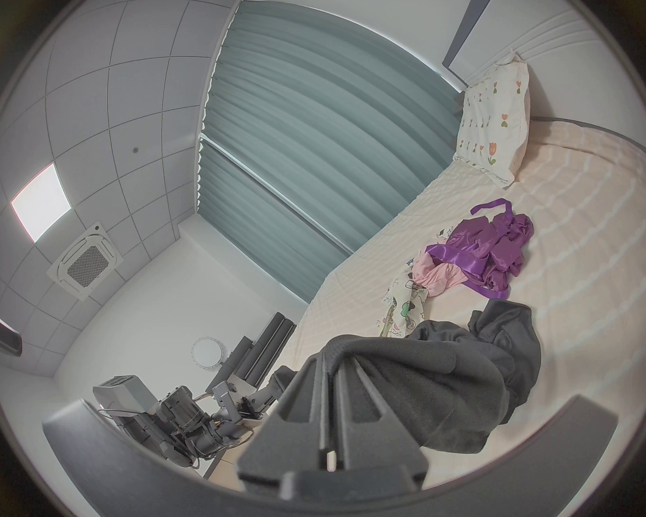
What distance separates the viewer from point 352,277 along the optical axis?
1226 mm

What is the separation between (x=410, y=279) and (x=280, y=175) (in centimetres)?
182.7

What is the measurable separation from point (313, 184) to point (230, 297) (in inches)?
93.50

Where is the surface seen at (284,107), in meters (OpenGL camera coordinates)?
(-0.359, 1.398, -1.341)

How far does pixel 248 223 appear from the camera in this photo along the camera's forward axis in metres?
2.549

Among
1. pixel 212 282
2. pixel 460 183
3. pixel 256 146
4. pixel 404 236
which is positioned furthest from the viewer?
pixel 212 282

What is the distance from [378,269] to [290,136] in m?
1.504

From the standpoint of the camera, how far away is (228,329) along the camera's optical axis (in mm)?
2623

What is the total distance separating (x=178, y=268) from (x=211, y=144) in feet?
7.050

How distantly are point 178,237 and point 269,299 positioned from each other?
2.199m

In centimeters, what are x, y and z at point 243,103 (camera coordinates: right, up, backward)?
(-84.4, 163.2, -142.2)

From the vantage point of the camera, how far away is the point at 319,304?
147.0 cm

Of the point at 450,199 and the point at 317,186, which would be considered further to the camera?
the point at 317,186

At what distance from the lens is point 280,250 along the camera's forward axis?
2.613m

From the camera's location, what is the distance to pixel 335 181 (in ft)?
5.380

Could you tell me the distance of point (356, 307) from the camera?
0.839 m

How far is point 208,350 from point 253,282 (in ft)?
4.395

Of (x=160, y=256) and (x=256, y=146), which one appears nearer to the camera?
(x=256, y=146)

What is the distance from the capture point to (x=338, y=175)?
1.595 metres

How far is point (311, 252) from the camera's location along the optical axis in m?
2.373

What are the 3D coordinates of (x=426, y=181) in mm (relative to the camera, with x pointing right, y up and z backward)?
(866, 648, -1299)

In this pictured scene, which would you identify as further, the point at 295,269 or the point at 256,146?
the point at 295,269

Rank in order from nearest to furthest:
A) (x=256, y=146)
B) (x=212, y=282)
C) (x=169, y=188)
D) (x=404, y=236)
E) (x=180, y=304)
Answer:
(x=404, y=236) → (x=256, y=146) → (x=169, y=188) → (x=180, y=304) → (x=212, y=282)
